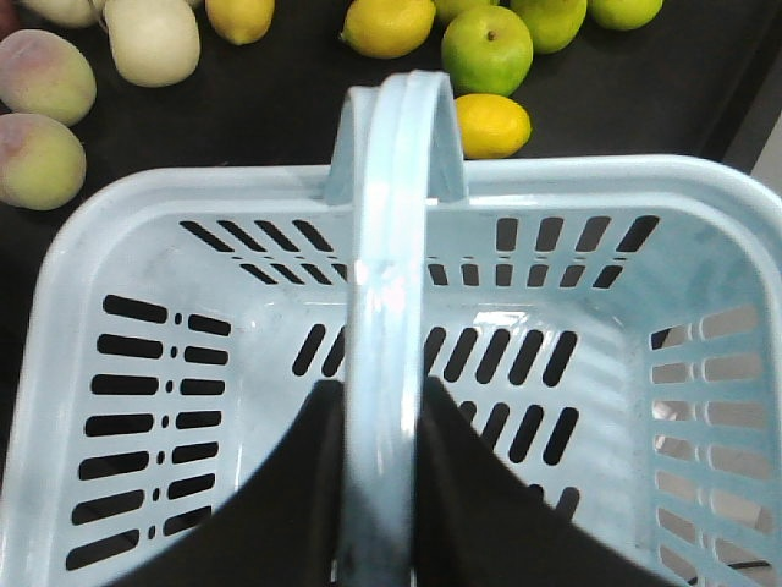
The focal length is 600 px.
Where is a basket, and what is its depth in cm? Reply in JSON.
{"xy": [590, 300], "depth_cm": 31.4}
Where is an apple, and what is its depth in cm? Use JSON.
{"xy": [486, 42], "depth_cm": 51.2}
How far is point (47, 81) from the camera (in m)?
0.489
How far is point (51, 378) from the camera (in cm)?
23.0
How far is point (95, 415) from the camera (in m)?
0.249
